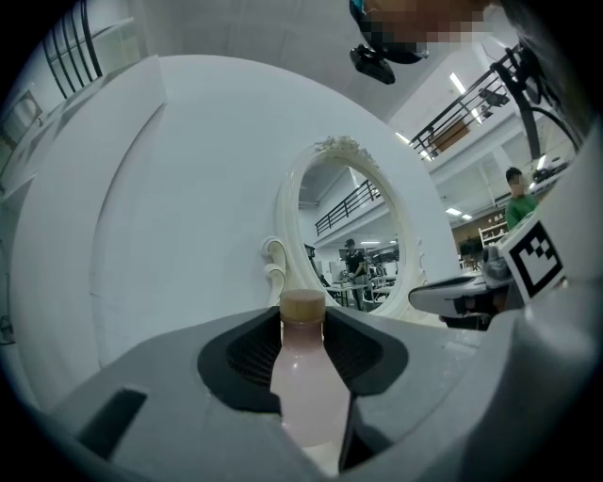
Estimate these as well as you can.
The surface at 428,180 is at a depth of 34.7 inches.
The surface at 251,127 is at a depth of 17.3 inches.
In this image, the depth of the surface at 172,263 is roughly 10.5 inches.
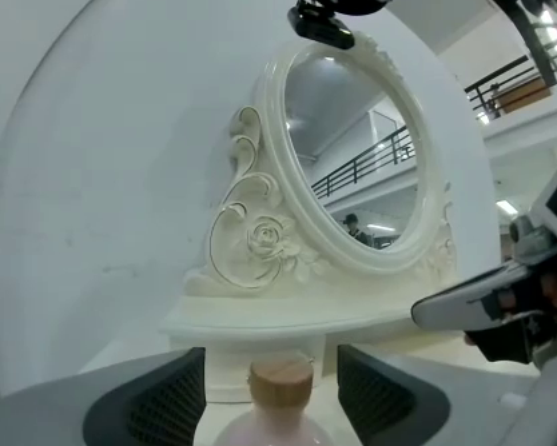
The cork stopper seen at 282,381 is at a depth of 2.8 inches.
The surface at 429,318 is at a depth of 5.4 inches.
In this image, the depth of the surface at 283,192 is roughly 13.2 inches.
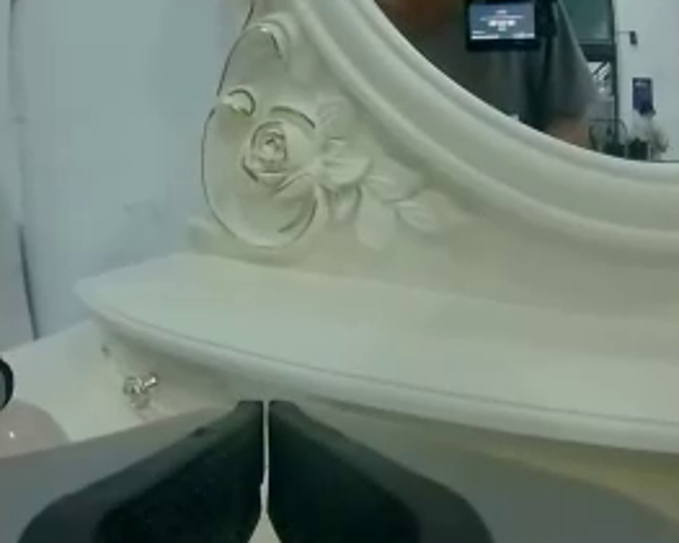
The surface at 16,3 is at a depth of 17.2 inches.
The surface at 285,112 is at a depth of 10.5 inches.
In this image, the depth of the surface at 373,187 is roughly 10.6 inches.
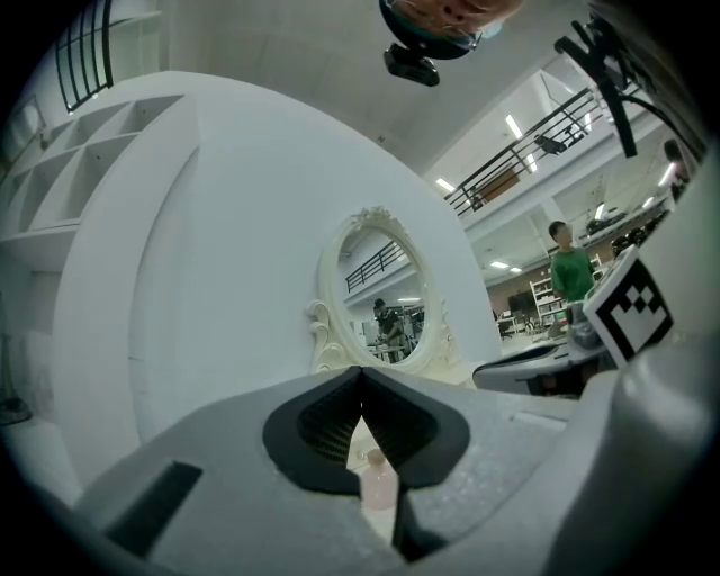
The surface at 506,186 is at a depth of 84.4 inches.
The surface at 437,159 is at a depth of 143.8 inches.
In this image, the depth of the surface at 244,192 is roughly 20.1 inches.
